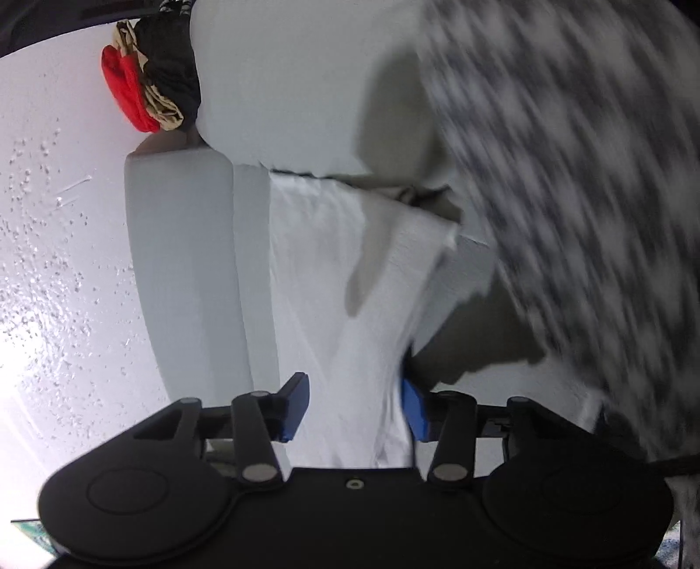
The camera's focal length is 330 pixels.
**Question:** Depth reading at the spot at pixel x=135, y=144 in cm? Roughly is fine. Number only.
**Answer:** 50

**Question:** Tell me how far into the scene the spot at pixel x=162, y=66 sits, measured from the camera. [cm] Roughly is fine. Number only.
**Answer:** 28

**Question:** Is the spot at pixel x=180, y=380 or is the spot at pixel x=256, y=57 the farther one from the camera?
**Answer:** spot at pixel x=180, y=380

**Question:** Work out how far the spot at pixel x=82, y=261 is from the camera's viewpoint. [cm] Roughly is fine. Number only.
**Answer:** 54

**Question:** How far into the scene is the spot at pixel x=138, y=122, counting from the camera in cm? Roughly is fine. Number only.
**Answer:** 37

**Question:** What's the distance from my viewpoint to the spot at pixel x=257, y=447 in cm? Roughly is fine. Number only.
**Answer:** 7

